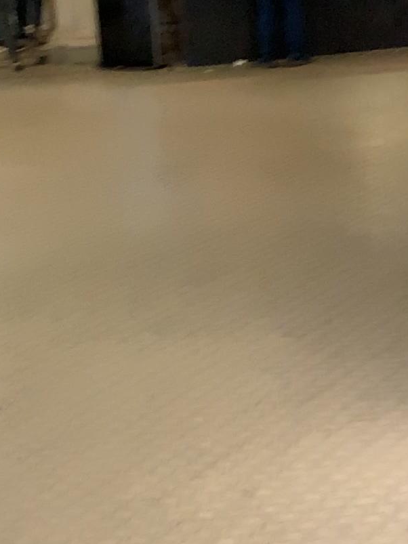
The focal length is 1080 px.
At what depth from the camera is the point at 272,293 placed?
13.5ft

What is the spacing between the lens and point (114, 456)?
297 centimetres

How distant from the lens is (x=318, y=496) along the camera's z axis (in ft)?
8.92

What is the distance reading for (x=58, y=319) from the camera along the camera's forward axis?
3965 millimetres

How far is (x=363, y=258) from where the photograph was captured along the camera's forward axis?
14.6ft

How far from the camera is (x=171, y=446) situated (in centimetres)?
301

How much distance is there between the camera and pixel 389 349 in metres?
3.56
